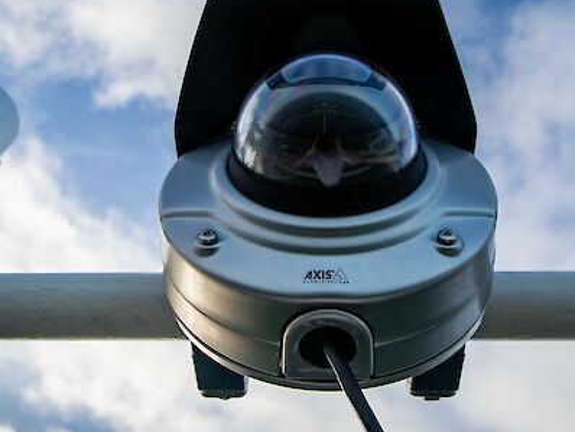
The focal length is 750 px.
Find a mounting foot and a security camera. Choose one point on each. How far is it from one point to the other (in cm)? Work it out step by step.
Mounting foot: pixel (439, 379), depth ≈ 41.1 cm
Security camera: pixel (325, 191), depth ≈ 33.3 cm
Offset in the image plane ≈ 12.4 cm
Depth offset = 41.1 - 33.3 = 7.8 cm
Distance = sqrt(offset in the image plane^2 + depth offset^2) = sqrt(12.4^2 + 7.8^2) = 14.6 cm
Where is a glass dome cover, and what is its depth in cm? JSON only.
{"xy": [325, 126], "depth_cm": 34.5}
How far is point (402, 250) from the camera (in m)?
0.31
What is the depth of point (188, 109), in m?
0.40
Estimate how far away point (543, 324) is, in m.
0.50
